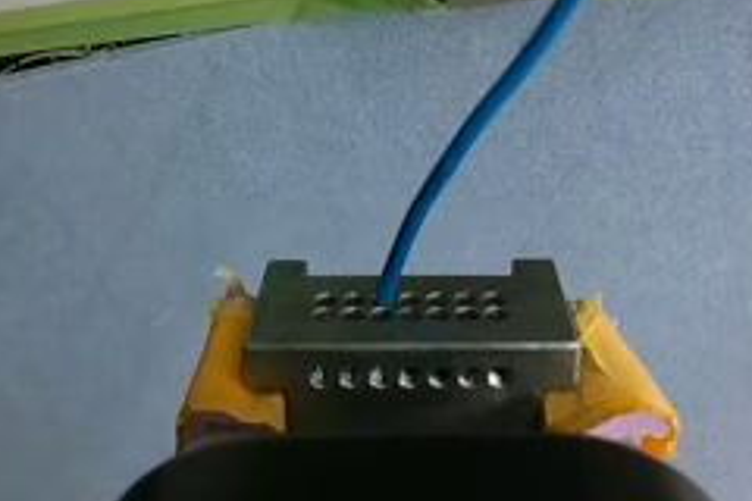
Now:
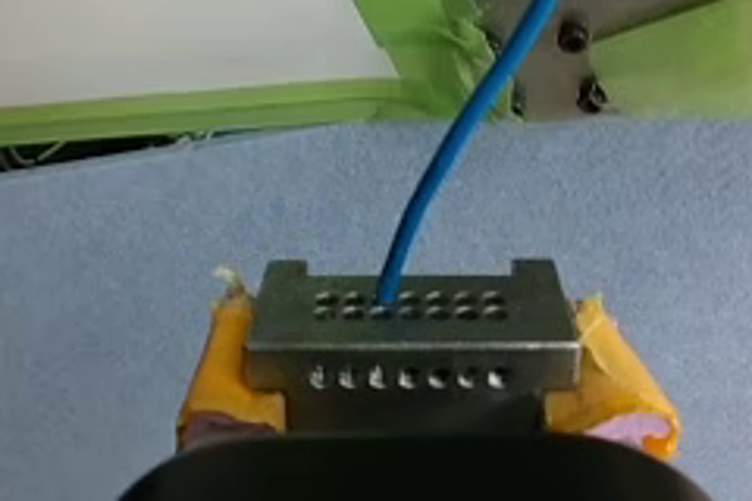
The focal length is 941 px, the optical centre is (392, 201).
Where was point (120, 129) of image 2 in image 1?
[33, 43]
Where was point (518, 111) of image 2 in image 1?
out of view
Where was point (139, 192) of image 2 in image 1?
[58, 109]
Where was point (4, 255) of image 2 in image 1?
out of view
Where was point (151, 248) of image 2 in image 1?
[77, 169]
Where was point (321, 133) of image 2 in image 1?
[242, 35]
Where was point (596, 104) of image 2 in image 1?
out of view
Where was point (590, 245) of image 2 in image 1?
[526, 142]
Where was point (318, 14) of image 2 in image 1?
out of view
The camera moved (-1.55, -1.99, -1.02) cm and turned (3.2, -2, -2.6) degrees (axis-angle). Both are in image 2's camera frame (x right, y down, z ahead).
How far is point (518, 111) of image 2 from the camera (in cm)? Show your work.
Same point in image 1: out of view, so can't triangulate
Depth ≈ 36.6 cm
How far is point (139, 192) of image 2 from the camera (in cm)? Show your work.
Same point in image 1: (58, 109)
Lens distortion: small
Corrected for the turn = (58, 109) rotated by (-3.2, 2, 2.6) degrees = (99, 149)
Shift in y = 149 - 192 = -43 px
Pixels from centre = 149 - 201 = -52 px
Depth = (focal length × move down - pixels from centre × move ahead) / shift = (941 × (-1.99) - (-52) × (-1.02)) / (-43) = (-1872.59 - 53.04) / (-43) = -1925.63 / (-43) = 44.8 cm
